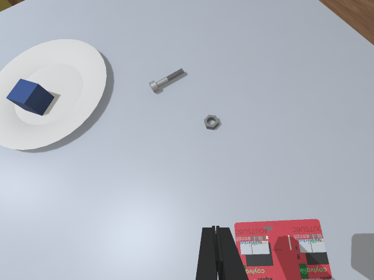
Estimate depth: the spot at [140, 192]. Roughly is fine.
about 28 centimeters
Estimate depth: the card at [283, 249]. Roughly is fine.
about 23 centimeters
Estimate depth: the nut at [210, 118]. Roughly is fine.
about 30 centimeters
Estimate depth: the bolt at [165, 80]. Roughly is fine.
about 33 centimeters
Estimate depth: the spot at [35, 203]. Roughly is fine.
about 30 centimeters
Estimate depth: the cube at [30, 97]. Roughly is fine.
about 32 centimeters
